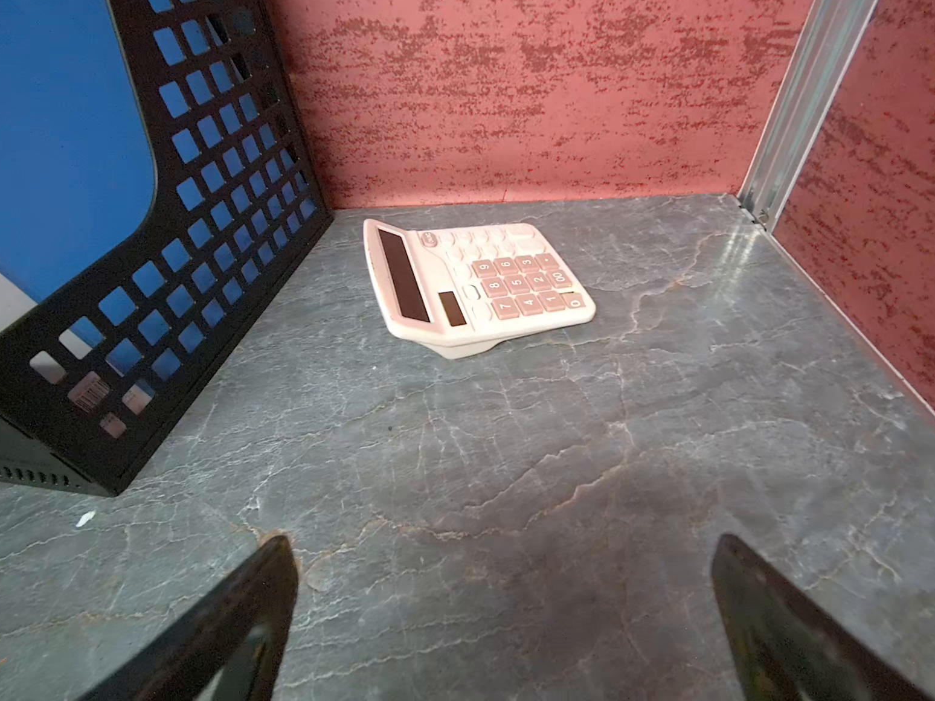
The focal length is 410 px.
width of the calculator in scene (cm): 14.9
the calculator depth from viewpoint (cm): 28.3
